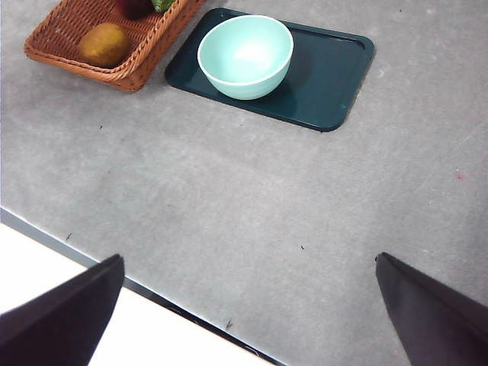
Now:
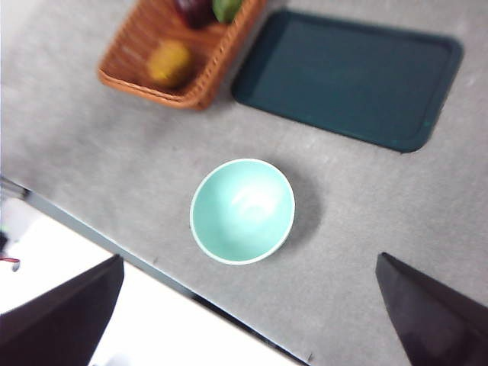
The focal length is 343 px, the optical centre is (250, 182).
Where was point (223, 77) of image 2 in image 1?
[157, 62]
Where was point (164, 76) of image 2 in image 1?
[96, 54]
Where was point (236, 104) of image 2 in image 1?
[169, 87]
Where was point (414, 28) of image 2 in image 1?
[334, 29]
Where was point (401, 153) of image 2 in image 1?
[321, 132]
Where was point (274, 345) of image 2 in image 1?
[192, 316]
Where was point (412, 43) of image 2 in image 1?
[332, 41]
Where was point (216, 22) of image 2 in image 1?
[153, 13]
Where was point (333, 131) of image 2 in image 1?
[261, 112]
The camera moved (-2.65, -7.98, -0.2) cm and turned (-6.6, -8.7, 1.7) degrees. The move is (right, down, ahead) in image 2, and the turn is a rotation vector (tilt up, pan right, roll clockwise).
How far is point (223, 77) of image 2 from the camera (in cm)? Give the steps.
Match in image 1: (157, 62)
Lens distortion: small
Corrected for the turn = (157, 62) rotated by (6.6, 8.7, -1.7) degrees = (204, 22)
Parallax in y = 22 - 77 = -55 px
Pixels from centre = 22 - 182 = -160 px
Depth = (focal length * move down - pixels from centre * move ahead) / parallax = (343 * (-7.98) - (-160) * (-0.2)) / (-55) = (-2737.14 - 32) / (-55) = -2769.14 / (-55) = 50.3 cm
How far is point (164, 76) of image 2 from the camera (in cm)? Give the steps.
Match in image 1: (96, 54)
Lens distortion: small
Corrected for the turn = (96, 54) rotated by (6.6, 8.7, -1.7) degrees = (145, 19)
Parallax in y = 19 - 76 = -57 px
Pixels from centre = 19 - 182 = -163 px
Depth = (focal length * move down - pixels from centre * move ahead) / parallax = (343 * (-7.98) - (-163) * (-0.2)) / (-57) = (-2737.14 - 32.6) / (-57) = -2769.74 / (-57) = 48.6 cm
